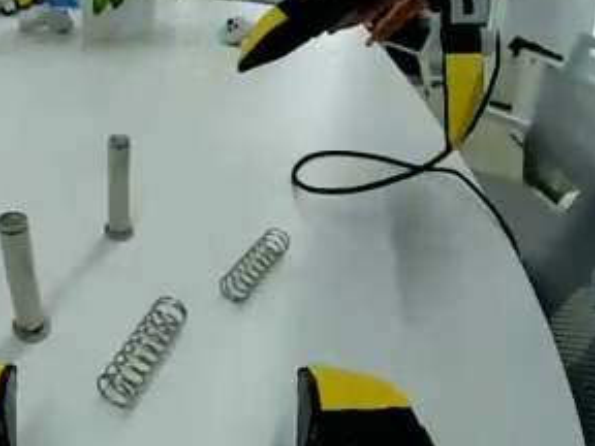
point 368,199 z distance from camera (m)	0.33
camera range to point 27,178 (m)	0.25
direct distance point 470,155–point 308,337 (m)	2.80
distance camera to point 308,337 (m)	0.20
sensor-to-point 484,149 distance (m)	2.89
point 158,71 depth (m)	0.53
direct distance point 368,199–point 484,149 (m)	2.91
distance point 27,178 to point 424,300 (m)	0.26
